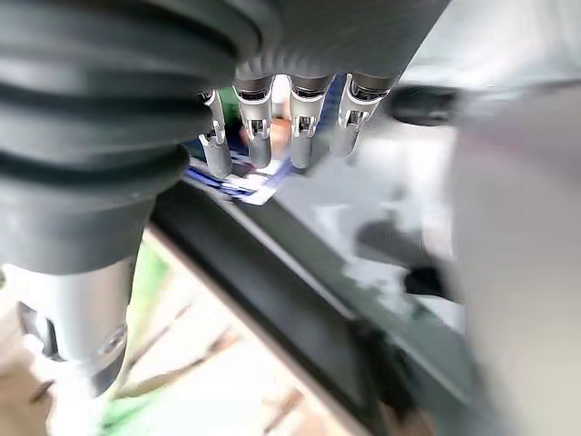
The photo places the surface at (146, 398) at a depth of 19 inches.
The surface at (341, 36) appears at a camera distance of 3 inches.
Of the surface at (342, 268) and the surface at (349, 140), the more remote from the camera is the surface at (342, 268).
